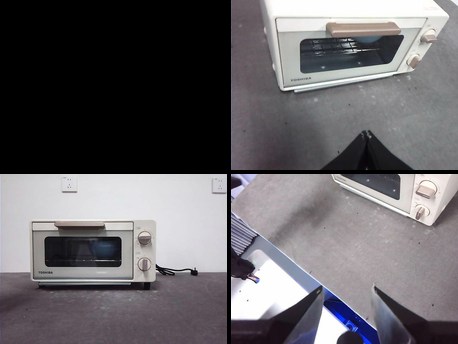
how far in front of the tool tip is the handle @ (364, 29), along the approach
Answer: 9.1 inches
Relative to the claw's center line in the wrist camera, how far up or down is the oven @ (350, 12)?
Answer: 3.8 inches up
What's the left-right separation from the fingertips to the oven @ (350, 12)?
Answer: 1.0 inches left
If I want the fingers aimed exactly at the handle @ (364, 29), how do I shift them without going forward?
Answer: 0.2 inches left, then 2.7 inches up
In the direction the gripper is pointing, how far off is the oven @ (350, 12)?
Answer: 9.3 inches
